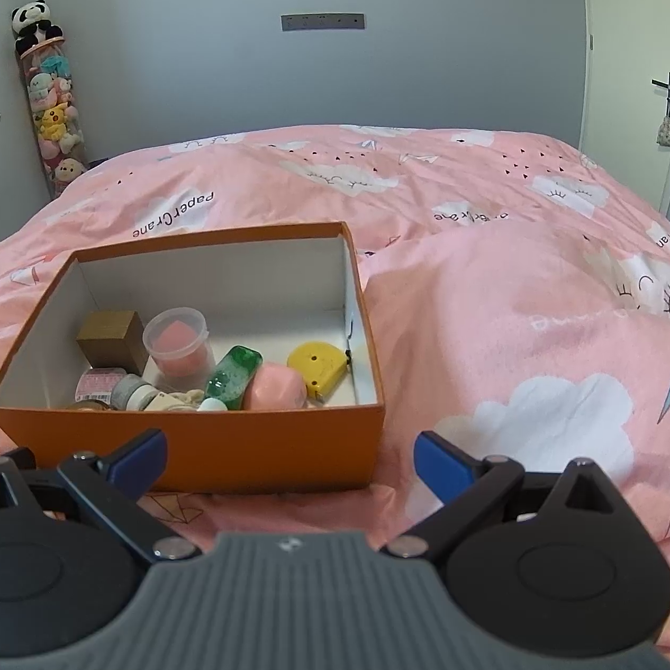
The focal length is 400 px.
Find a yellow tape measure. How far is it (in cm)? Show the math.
Location: (316, 366)
Endpoints: (294, 349), (338, 383)
Apparent span = sqrt((338 - 294)^2 + (383 - 349)^2) = 56 px
Real span: about 5.6 cm
Depth = focal length * real span / apparent span = 400 * 5.6 / 56 = 40.0 cm
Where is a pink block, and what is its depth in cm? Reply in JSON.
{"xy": [274, 388], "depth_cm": 32.7}
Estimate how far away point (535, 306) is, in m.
0.27
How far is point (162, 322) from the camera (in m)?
0.39
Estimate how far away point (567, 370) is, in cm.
21.9
